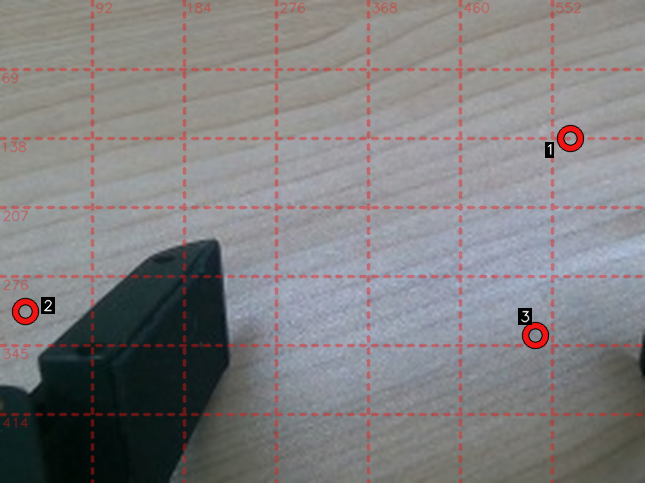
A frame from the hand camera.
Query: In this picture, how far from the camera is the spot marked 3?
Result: Relative to the camera, the spot marked 3 sits at a depth of 11.0 cm.
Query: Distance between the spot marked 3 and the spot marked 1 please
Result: Straight-line distance, the spot marked 3 to the spot marked 1: 5.0 cm.
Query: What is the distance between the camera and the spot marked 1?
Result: The camera depth at the spot marked 1 is 13.1 cm.
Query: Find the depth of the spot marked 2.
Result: In this image, the depth of the spot marked 2 is roughly 12.2 cm.
